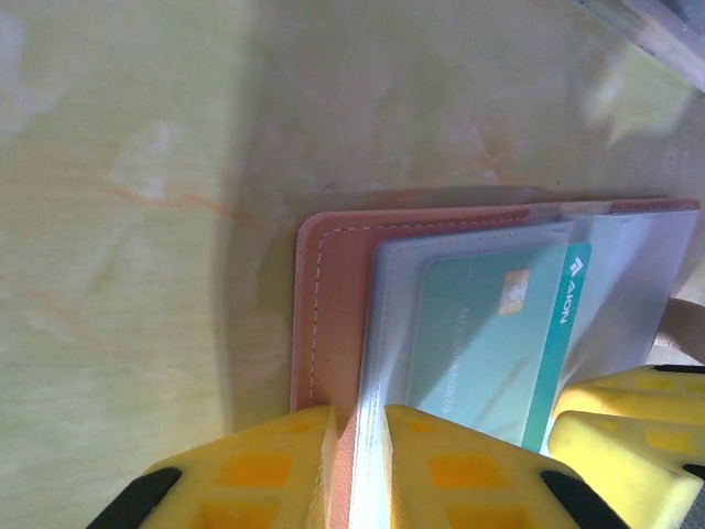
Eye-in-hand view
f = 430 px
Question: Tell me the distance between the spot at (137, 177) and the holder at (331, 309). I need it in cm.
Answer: 4.1

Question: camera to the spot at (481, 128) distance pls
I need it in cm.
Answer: 9.5

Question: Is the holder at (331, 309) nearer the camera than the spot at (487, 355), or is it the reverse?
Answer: holder at (331, 309)

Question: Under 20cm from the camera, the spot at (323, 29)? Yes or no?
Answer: Yes.

